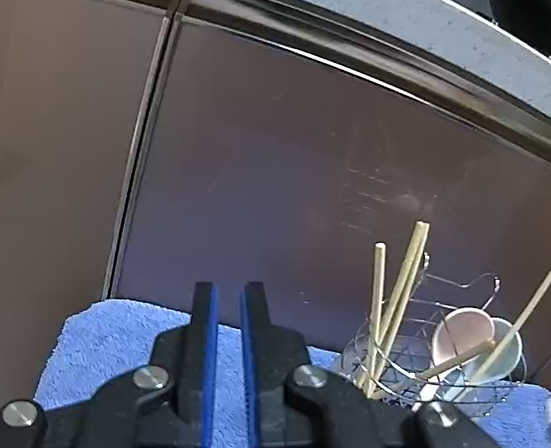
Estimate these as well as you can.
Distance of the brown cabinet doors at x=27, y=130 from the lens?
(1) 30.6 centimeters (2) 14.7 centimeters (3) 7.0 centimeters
(1)
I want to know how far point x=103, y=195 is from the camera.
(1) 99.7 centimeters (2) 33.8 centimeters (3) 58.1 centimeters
(2)
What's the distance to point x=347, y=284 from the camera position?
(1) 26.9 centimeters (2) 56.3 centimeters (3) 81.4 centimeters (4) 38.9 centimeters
(4)
